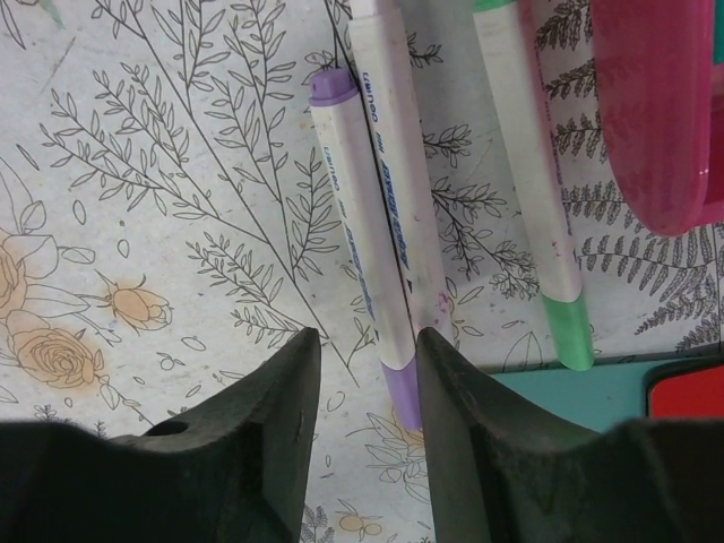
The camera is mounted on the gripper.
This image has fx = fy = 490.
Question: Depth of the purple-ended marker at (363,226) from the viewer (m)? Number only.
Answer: 0.139

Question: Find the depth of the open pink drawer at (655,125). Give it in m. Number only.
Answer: 0.100

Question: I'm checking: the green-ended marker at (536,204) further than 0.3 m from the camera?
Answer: Nope.

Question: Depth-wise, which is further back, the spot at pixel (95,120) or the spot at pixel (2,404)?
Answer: spot at pixel (2,404)

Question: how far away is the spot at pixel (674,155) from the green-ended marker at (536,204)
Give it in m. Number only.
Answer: 0.043

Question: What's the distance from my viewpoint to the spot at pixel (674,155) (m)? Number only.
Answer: 0.094

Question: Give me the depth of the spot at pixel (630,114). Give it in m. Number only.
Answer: 0.111

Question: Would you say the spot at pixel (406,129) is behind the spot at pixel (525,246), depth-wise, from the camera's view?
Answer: Nope.

